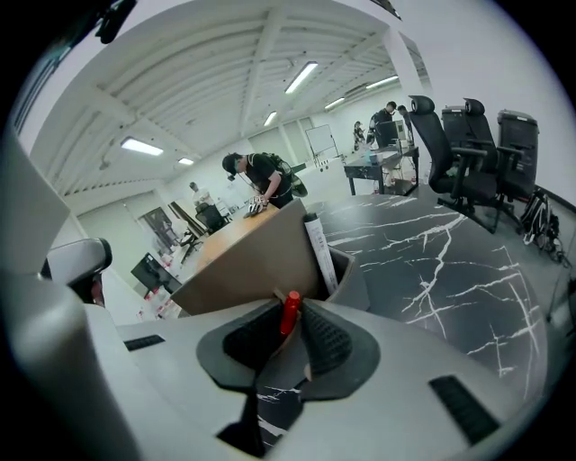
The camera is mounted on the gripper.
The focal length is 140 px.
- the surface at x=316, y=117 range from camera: 4.98 m
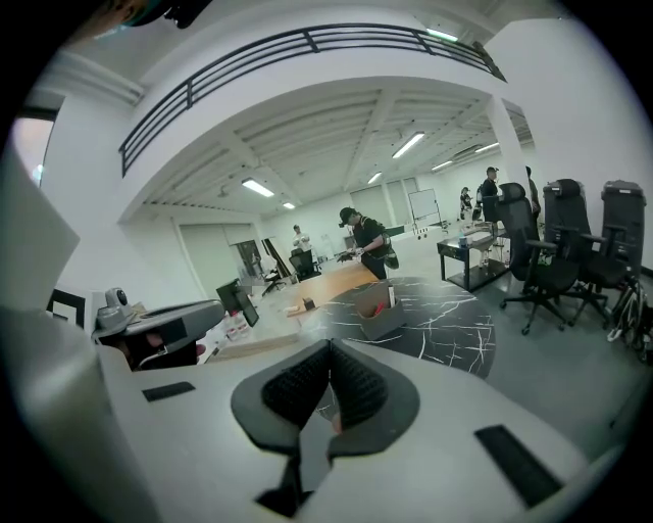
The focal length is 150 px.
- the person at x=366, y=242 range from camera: 2.04 m
